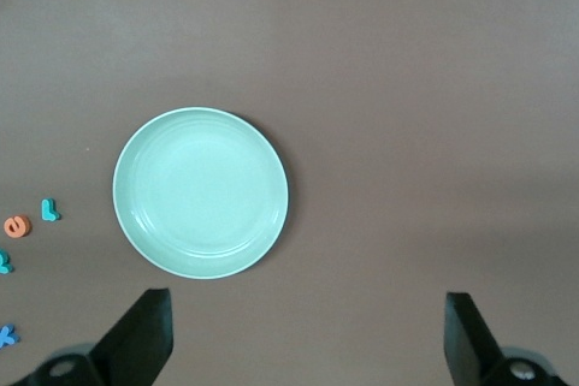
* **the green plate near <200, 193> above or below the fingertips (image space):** above
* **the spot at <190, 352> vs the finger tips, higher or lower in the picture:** lower
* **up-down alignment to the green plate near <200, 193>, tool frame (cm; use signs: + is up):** -5.5
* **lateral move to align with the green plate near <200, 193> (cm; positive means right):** -15.4
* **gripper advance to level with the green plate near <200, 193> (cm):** 38.0
